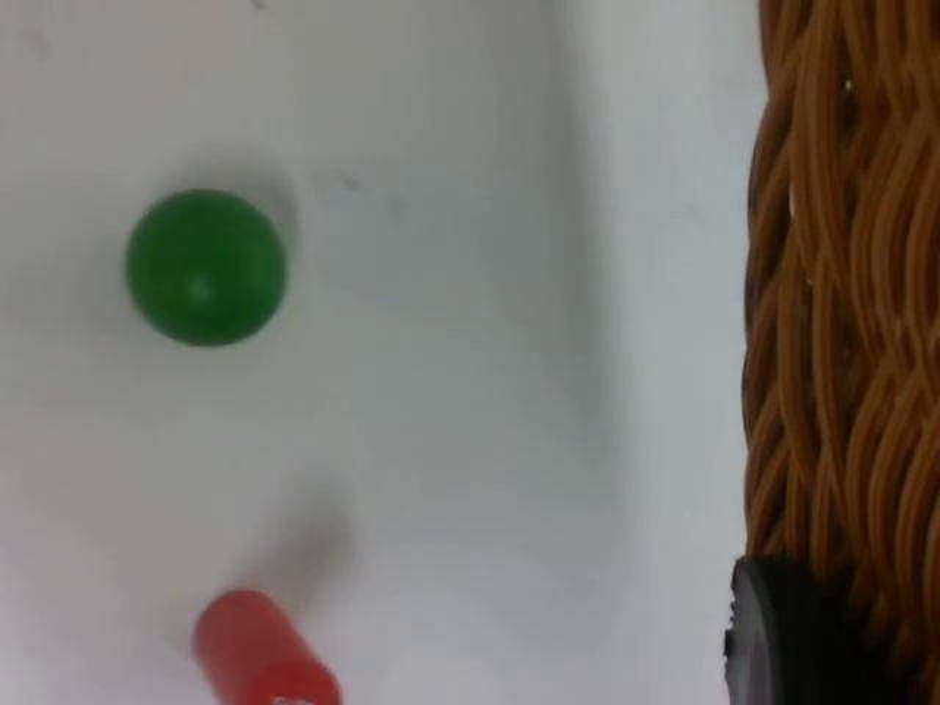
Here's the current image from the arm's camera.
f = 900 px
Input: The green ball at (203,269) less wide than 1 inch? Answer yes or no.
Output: No.
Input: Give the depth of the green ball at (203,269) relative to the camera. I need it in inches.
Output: 9.7 inches.
